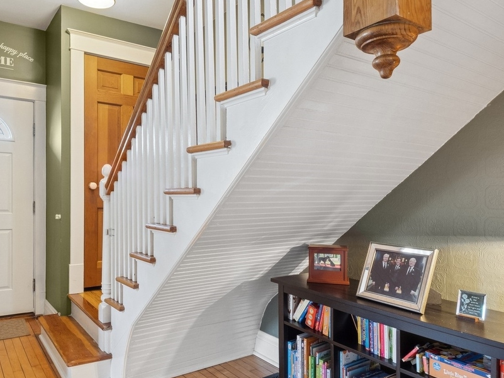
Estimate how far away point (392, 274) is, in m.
1.521
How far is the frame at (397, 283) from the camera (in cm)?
153.6
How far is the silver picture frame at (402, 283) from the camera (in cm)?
153.6
